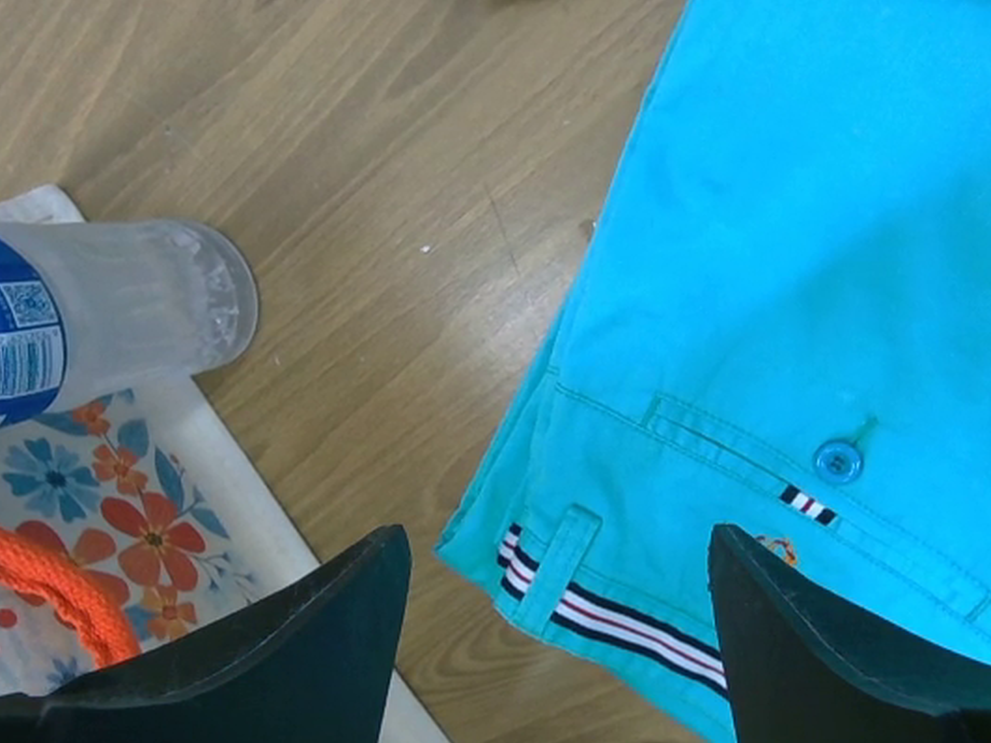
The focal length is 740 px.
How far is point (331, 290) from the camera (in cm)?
30.8
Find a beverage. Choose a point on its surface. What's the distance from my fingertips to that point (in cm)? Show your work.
Where the fingertips would meet: pixel (555, 541), depth ≈ 14.9 cm
Beverage: pixel (97, 308), depth ≈ 24.5 cm
Ahead = object depth − fingertip depth = 24.5 − 14.9 = 9.6 cm
Right of the fingertips ≈ -15.9 cm
Down from the fingertips ≈ -6.5 cm
Total distance = √(ahead² + right² + down²) = √(9.6² + (-15.9)² + (-6.5)²) = 19.7 cm
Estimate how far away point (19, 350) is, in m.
0.217
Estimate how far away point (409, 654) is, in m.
0.356
